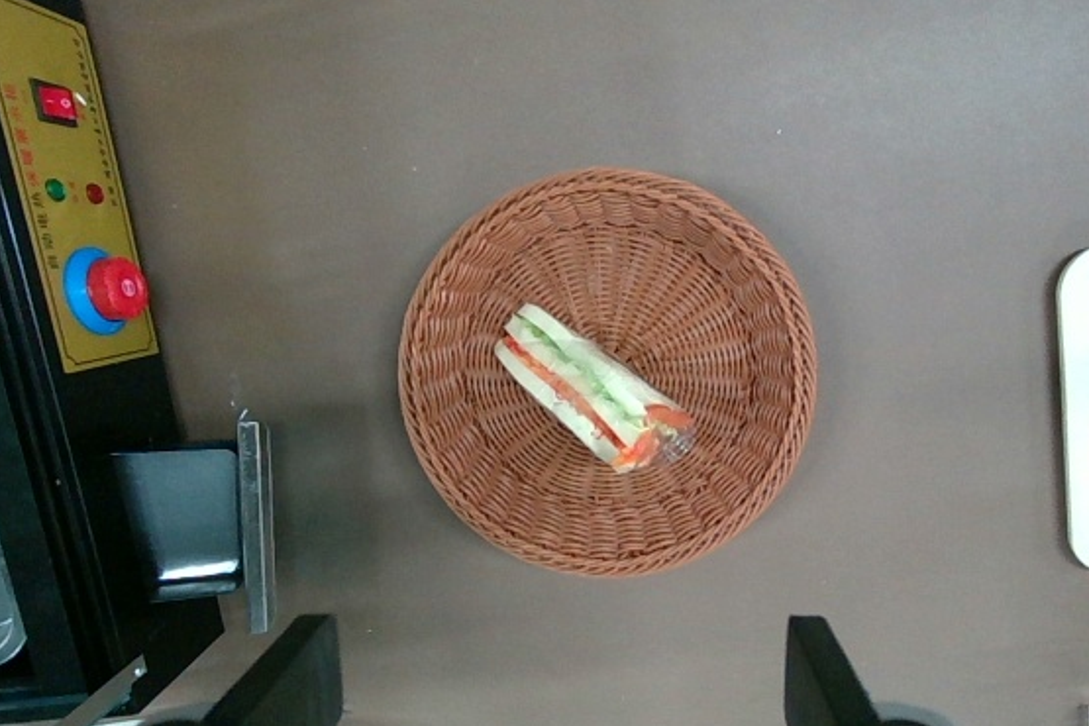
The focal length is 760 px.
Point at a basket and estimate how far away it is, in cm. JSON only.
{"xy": [738, 275], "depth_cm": 54.1}
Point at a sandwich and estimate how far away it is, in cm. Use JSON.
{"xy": [591, 387], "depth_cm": 48.7}
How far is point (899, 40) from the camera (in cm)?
53.6
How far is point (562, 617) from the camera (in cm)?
63.5
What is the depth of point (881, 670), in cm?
64.4
